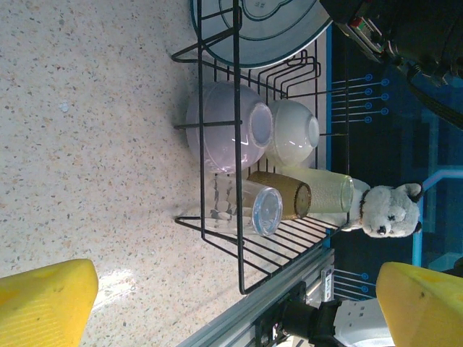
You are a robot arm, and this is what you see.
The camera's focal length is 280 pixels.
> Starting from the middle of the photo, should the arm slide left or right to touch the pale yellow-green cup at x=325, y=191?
right
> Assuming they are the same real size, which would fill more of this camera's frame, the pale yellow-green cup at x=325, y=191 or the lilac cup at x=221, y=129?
the lilac cup
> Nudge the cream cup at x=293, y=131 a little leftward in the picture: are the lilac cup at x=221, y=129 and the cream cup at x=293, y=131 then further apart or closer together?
closer together
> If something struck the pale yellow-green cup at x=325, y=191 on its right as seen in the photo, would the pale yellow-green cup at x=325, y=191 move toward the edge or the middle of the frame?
the middle
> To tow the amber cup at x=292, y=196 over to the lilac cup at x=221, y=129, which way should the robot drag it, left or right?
left
